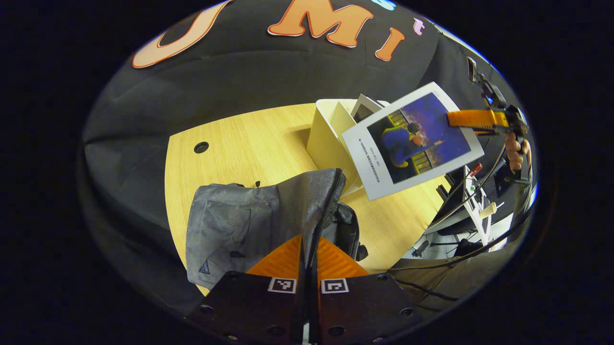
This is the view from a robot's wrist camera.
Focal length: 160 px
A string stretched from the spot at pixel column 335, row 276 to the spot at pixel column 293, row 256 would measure 3 cm.
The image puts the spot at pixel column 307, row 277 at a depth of 7 cm.
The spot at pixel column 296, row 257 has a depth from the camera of 9 cm.
